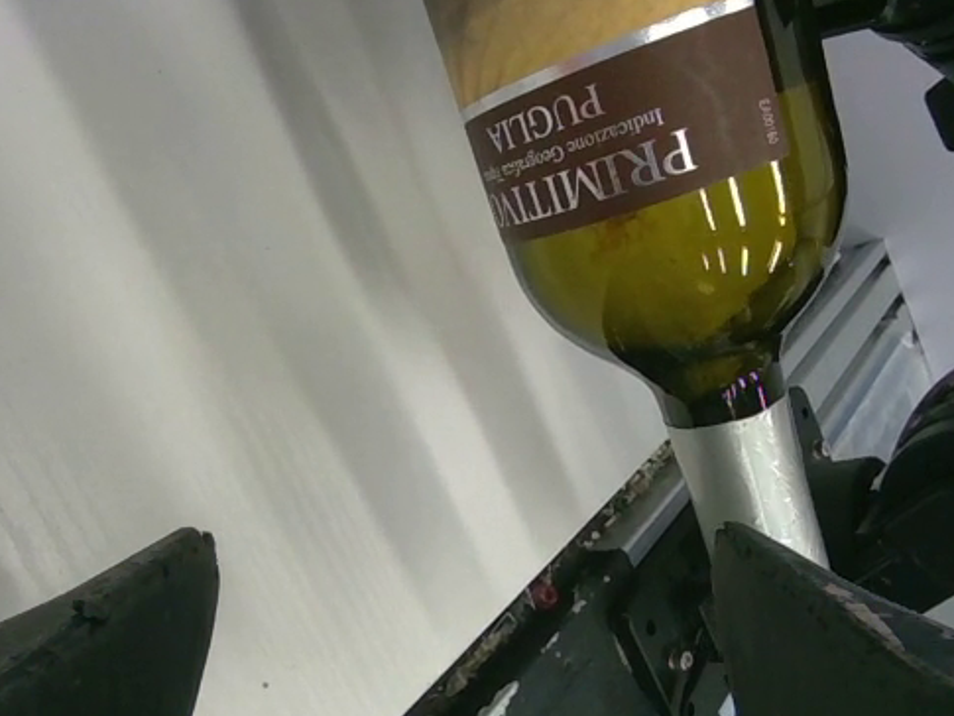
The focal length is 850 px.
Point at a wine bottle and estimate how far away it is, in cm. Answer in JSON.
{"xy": [636, 73], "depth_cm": 15.0}
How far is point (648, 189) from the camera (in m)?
0.158
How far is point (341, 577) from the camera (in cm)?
24.6
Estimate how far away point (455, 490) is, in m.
0.283
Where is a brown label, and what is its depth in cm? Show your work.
Position in the image: (654, 122)
Endpoints: (484, 183), (771, 80)
Span in pixels = sqrt((771 - 484)**2 + (183 - 80)**2) = 305 px
True span ~ 5.8 cm
Depth = focal length * true span / span in pixels = 850 * 5.8 / 305 = 16.2 cm
